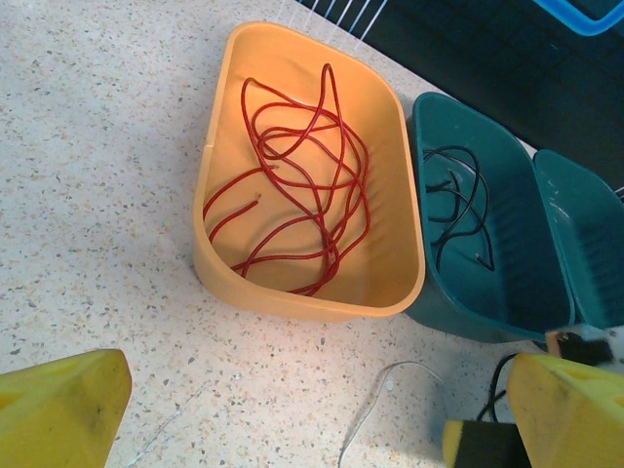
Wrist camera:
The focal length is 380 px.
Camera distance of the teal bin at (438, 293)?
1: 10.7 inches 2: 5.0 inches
1
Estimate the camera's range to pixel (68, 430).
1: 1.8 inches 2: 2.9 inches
2
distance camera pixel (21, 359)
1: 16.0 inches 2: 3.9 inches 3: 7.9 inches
3
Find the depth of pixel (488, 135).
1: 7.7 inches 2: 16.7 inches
2
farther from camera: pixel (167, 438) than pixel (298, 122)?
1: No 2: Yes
1
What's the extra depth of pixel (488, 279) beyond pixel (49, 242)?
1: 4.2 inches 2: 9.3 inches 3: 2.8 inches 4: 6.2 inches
4
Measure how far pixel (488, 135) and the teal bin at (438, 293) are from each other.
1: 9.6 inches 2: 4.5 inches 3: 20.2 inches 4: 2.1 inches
1
